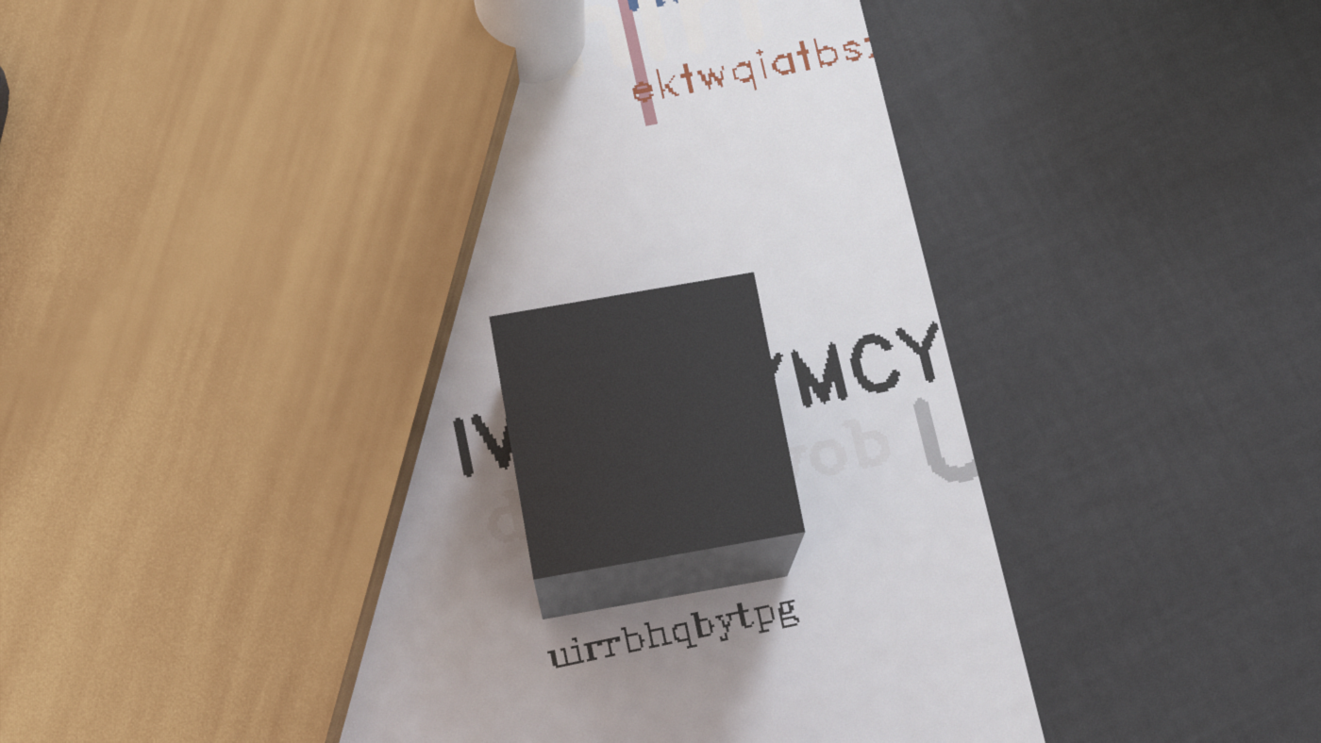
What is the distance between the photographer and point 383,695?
34.8 centimetres

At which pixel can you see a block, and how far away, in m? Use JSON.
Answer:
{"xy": [647, 444], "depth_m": 0.320}

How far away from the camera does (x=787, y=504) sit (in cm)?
31.8

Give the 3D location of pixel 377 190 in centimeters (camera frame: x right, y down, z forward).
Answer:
(-4.1, -2.6, 35.2)

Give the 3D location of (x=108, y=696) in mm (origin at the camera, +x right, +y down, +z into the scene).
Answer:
(-76, 45, 333)

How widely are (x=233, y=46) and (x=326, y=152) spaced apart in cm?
2.2

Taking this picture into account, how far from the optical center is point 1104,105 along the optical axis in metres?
0.37

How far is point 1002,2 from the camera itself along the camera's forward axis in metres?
0.38

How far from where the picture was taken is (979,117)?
0.37 meters

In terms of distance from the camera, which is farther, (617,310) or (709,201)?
(709,201)

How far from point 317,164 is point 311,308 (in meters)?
0.02

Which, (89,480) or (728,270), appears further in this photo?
(728,270)

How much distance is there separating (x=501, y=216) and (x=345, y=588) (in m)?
0.06

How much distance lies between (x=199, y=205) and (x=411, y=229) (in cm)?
3.1

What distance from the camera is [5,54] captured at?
35.6 centimetres

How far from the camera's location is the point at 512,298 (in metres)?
0.36

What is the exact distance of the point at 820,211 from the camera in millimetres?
367
